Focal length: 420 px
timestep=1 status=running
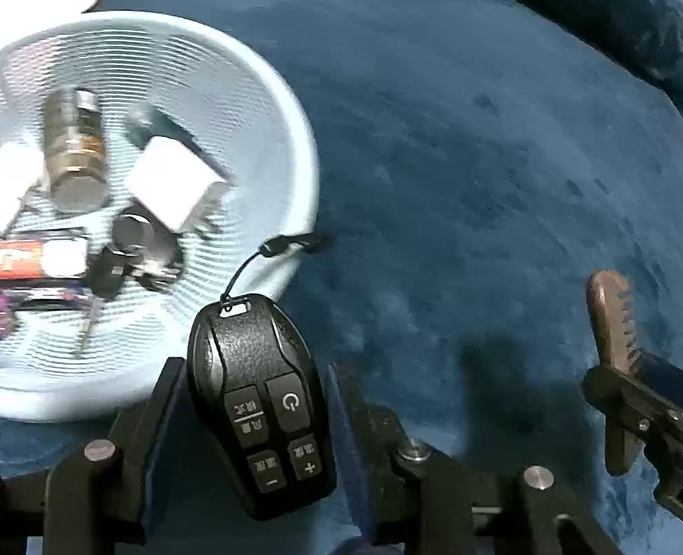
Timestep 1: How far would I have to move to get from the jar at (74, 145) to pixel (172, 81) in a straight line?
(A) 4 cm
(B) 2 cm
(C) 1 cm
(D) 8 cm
D

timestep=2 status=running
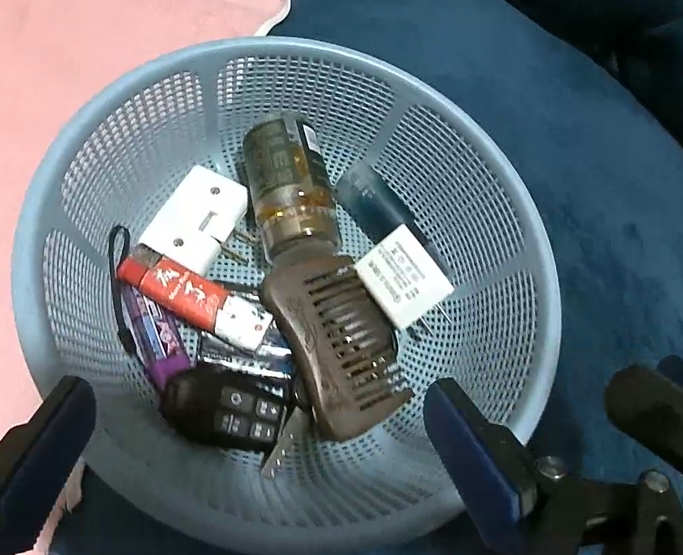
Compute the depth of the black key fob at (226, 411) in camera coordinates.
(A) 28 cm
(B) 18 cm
B

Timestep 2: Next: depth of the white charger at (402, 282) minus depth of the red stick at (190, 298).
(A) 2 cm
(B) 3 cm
B

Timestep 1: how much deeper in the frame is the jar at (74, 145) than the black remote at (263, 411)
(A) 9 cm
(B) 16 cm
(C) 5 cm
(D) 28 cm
A

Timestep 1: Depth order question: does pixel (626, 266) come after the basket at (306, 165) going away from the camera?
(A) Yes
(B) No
A

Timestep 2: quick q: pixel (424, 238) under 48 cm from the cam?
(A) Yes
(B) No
A

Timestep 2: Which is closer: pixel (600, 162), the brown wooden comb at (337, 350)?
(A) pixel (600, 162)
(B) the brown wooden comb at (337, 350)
B

